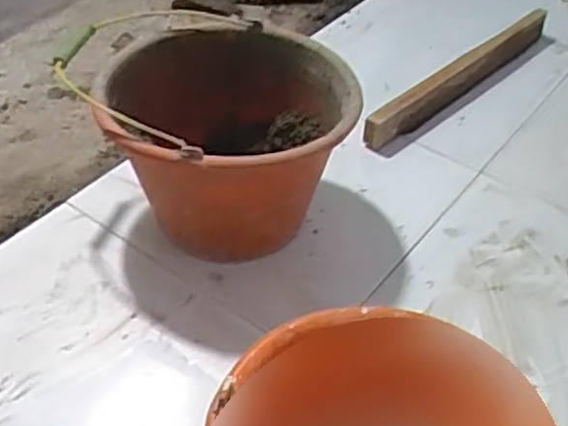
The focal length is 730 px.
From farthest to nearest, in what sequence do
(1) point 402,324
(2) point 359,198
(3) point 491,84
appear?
(3) point 491,84, (2) point 359,198, (1) point 402,324

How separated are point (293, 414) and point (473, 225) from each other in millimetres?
458

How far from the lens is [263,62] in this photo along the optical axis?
0.916m

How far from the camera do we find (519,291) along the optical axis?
872mm

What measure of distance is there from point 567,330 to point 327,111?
0.379 meters

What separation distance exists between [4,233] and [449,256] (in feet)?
1.899

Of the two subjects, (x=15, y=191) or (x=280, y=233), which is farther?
(x=15, y=191)

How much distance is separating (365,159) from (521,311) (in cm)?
33.4

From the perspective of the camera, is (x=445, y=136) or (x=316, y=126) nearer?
(x=316, y=126)

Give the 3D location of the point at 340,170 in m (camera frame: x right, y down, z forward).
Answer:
(0.083, -0.063, 1.072)

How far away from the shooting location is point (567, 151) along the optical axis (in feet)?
3.452

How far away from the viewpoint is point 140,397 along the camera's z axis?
74.6 centimetres

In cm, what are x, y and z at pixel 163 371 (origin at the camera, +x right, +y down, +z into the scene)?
(-12.7, 16.7, 76.9)

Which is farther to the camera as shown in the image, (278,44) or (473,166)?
(473,166)

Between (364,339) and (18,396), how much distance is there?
392 millimetres

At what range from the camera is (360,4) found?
55.07 inches

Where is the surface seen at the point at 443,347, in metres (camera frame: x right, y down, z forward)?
(0.119, 0.100, 0.543)

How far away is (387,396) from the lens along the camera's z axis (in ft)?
1.851

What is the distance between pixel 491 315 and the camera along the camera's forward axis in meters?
0.840

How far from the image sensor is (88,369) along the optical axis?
773 millimetres

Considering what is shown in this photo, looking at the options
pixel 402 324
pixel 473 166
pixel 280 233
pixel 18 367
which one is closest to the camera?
pixel 402 324

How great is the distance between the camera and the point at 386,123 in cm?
104.9

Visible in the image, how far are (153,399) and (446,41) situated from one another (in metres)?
1.004
